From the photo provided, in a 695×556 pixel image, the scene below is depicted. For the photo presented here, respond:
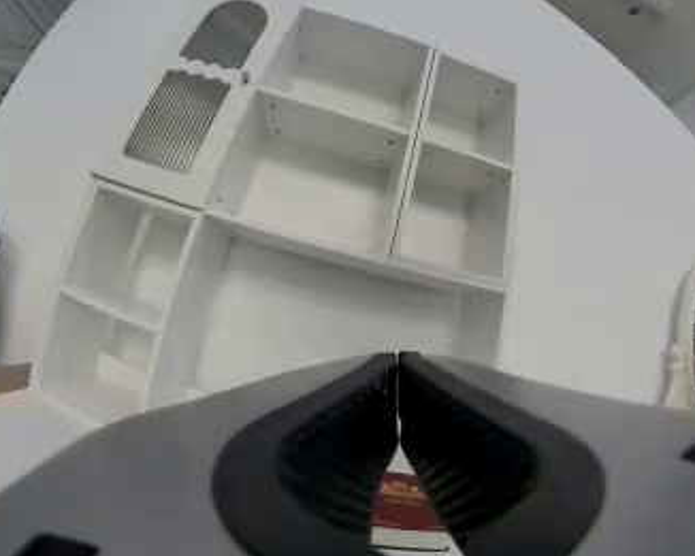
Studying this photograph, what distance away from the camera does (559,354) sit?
3.115ft

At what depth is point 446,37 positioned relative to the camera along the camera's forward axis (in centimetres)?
103.4

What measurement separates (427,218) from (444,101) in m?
0.420

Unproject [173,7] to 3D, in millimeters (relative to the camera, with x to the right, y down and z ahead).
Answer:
(-815, -1115, 1022)

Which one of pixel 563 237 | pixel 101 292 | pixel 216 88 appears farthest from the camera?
pixel 563 237

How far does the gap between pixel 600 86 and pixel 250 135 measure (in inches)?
61.73

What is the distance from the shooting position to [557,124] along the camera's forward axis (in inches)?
40.07

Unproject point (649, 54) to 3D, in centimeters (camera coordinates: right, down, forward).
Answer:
(487.0, -336.6, 299.3)

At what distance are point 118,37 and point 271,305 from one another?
132.7cm

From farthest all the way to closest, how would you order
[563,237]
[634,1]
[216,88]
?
[634,1] > [563,237] > [216,88]

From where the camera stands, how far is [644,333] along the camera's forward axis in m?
0.969

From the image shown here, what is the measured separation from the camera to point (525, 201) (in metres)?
0.983

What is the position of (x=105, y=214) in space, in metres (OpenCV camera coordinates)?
(-0.582, -0.124, 0.685)

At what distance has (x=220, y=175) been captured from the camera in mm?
666

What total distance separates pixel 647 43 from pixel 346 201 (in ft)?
20.202

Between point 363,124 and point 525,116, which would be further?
point 525,116

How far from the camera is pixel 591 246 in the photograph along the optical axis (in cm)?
98.2

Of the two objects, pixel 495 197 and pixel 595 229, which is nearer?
pixel 495 197

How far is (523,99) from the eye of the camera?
102.2 cm

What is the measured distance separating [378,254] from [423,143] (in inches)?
12.20

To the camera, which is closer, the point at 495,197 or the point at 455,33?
the point at 495,197

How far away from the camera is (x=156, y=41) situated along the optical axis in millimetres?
1003

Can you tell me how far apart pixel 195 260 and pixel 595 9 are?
601.5cm
